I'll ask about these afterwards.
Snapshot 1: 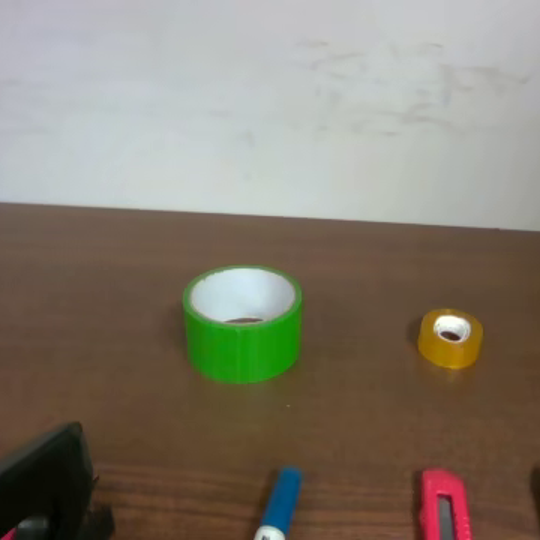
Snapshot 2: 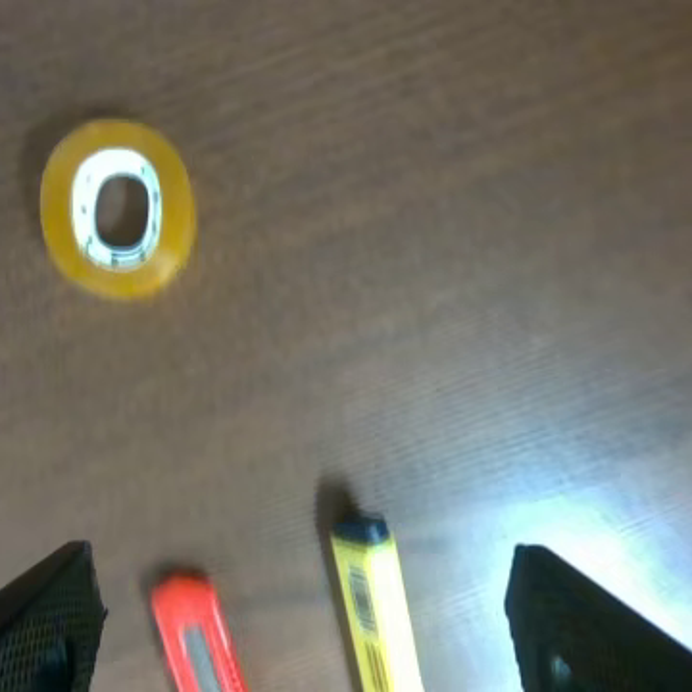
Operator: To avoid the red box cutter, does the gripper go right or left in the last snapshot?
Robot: right
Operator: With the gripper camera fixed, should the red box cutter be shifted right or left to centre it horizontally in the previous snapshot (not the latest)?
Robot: left
